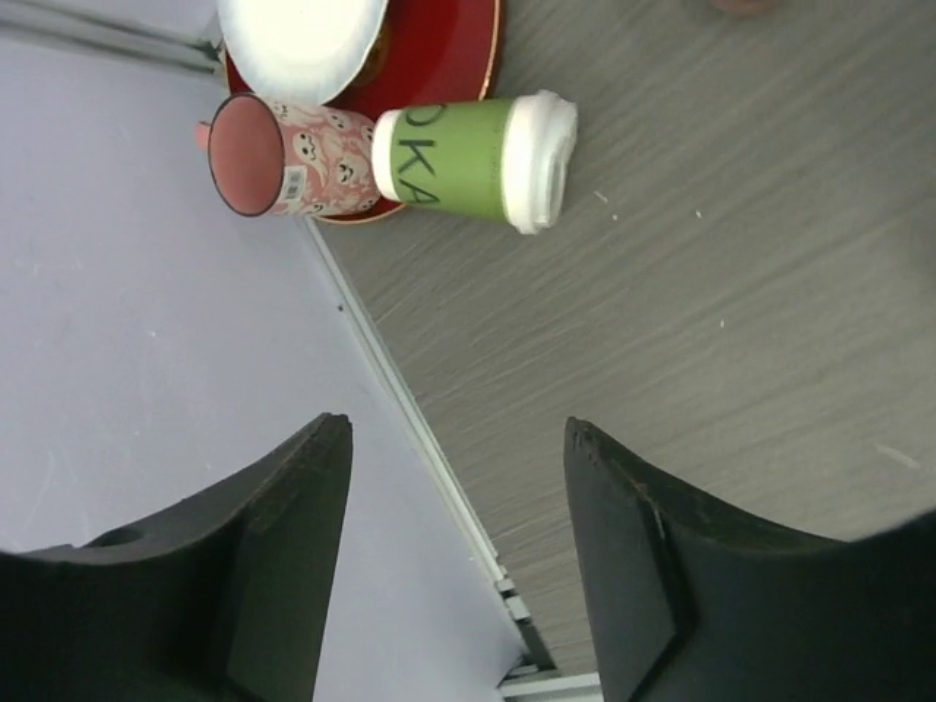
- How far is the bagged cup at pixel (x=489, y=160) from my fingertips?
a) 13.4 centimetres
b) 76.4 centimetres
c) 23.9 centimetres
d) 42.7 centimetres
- c
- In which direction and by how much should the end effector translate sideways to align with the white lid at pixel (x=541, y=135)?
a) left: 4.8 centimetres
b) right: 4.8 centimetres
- b
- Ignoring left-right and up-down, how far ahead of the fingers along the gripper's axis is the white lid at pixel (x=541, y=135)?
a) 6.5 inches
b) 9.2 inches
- b
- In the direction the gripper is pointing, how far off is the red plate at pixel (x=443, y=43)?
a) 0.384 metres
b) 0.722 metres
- a
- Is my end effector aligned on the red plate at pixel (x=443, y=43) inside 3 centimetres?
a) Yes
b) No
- b
